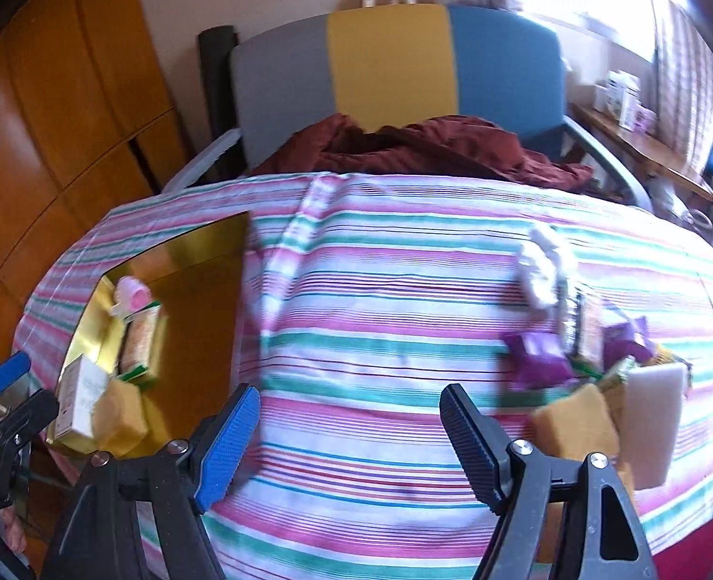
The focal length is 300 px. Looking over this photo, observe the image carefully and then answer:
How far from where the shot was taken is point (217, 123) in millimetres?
954

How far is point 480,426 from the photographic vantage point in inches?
3.14

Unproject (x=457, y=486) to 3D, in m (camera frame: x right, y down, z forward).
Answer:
(0.070, 0.133, 0.159)

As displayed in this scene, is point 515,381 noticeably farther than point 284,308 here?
No

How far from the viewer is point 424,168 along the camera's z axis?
1.606 feet

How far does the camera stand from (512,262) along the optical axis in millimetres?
291

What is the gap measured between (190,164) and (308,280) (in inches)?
29.37

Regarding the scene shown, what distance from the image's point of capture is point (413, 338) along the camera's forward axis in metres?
0.245

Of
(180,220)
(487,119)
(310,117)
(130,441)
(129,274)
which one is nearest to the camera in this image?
(130,441)

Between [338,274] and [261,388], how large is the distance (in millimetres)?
139

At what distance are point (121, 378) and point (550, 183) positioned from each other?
2.151 ft

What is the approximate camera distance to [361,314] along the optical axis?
0.268 metres

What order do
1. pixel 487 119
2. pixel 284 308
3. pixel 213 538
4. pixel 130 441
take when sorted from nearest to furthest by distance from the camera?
pixel 213 538
pixel 130 441
pixel 284 308
pixel 487 119

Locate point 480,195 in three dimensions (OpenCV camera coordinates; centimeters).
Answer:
(17.6, -13.6, 37.6)

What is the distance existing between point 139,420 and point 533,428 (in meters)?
0.333

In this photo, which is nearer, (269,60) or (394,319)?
(394,319)

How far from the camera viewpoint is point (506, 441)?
72 mm

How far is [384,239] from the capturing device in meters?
0.334

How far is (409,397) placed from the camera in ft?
0.692

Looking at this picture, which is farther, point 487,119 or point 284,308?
point 487,119

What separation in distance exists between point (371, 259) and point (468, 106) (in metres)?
0.741

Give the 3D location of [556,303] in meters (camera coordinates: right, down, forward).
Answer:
(0.198, 0.011, 0.242)

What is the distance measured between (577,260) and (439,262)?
0.595ft
